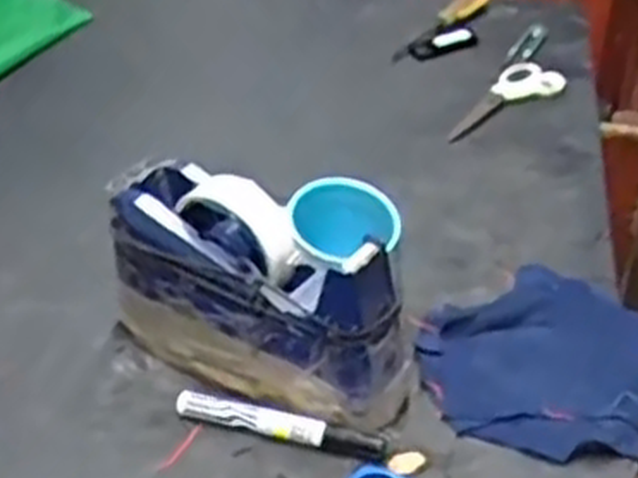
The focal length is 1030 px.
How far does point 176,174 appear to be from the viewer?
693 millimetres

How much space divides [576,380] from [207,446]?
0.238m

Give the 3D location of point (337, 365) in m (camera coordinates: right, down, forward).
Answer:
(0.011, 0.075, 0.613)

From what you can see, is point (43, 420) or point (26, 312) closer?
point (43, 420)

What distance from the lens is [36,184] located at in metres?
0.881

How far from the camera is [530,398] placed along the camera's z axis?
65.4cm

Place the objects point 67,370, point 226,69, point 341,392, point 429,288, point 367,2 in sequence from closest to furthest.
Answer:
point 341,392, point 67,370, point 429,288, point 226,69, point 367,2

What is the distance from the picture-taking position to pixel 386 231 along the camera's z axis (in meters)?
0.707

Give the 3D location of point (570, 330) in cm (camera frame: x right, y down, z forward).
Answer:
(17.3, 6.3, 70.2)

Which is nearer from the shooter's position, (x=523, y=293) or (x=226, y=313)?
(x=226, y=313)

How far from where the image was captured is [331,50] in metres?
1.050

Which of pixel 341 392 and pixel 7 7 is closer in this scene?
pixel 341 392

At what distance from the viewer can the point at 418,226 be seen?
2.613 ft

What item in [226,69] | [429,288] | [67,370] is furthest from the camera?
[226,69]

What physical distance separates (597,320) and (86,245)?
38.5 cm

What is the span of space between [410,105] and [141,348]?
38.8cm

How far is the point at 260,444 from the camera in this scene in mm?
637

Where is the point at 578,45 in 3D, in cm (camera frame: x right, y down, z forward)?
(28.2, -21.0, 111.4)

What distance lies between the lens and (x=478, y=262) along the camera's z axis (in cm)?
78.8

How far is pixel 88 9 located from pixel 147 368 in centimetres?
56.7

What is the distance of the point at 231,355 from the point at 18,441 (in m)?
0.137

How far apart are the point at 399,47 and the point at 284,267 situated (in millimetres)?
487

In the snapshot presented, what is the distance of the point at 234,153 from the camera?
0.984m
